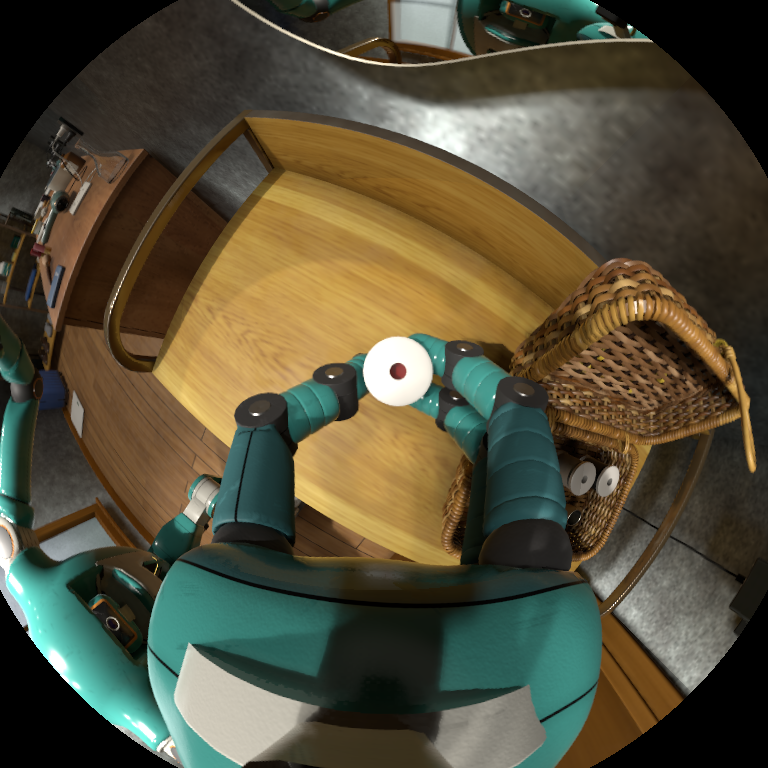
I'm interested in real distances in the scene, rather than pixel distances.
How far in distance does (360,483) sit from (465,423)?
138mm

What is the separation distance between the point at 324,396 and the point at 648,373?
0.197m

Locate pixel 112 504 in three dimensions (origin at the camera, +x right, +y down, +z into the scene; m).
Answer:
(-1.949, 0.865, 1.004)

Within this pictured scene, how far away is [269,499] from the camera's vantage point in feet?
0.181

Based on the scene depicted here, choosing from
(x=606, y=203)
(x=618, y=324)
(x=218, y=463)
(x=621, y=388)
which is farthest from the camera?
(x=218, y=463)

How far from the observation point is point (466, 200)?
143 millimetres

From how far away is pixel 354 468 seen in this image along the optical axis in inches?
8.20

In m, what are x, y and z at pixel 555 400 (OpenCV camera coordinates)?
(0.115, 0.011, 0.151)

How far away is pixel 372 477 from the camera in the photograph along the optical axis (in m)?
0.208

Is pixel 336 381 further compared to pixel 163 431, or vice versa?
pixel 163 431

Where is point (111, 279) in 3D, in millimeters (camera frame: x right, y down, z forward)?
(-658, -252, 349)

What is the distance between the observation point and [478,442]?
9.1 centimetres

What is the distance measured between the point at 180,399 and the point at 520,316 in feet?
1.098

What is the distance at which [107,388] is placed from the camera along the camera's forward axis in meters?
1.076

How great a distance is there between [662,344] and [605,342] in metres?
0.039

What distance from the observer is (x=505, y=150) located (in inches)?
4.01

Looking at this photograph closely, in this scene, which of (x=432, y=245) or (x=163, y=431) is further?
(x=163, y=431)

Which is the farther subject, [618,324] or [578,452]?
[578,452]

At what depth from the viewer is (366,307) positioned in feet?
0.669

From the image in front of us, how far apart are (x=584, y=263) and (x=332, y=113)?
0.218m

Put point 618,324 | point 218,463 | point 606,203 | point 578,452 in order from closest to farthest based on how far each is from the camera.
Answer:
point 618,324 < point 606,203 < point 578,452 < point 218,463

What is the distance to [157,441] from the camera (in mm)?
1062

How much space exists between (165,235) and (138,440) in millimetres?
1331
